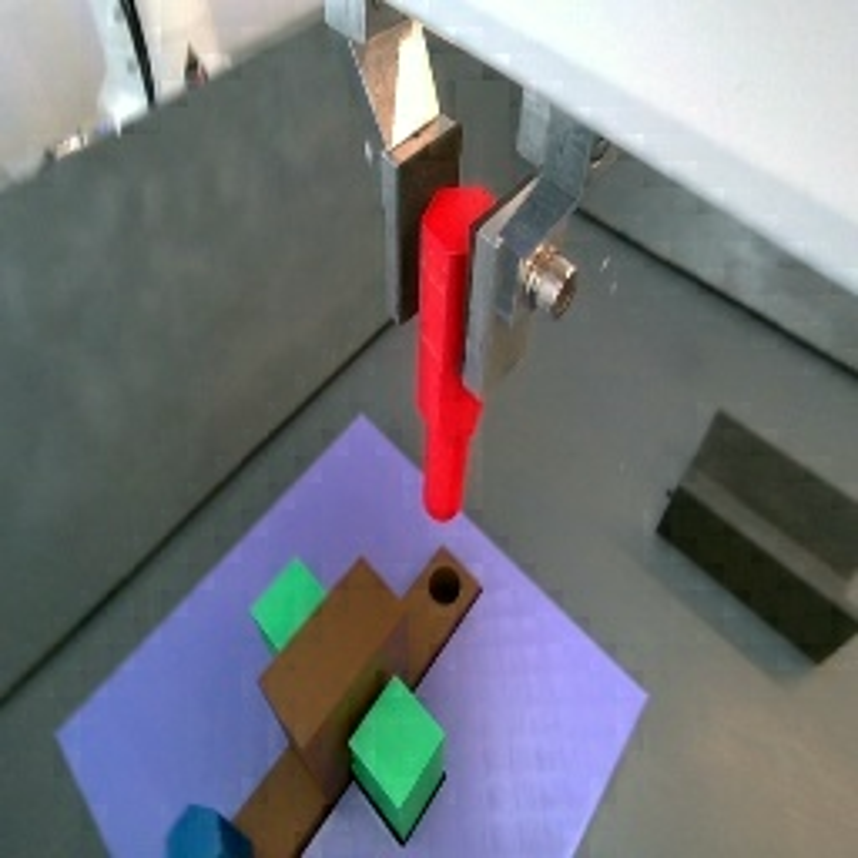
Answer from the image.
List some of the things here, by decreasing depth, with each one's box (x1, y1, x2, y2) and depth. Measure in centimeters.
black block: [657, 412, 858, 660]; 39.6 cm
brown block: [402, 550, 483, 687]; 32.7 cm
purple square board: [57, 419, 647, 858]; 28.1 cm
green block: [251, 560, 325, 654]; 25.9 cm
brown block: [235, 747, 339, 858]; 25.6 cm
green block: [349, 677, 446, 841]; 22.2 cm
brown block: [261, 560, 409, 798]; 21.6 cm

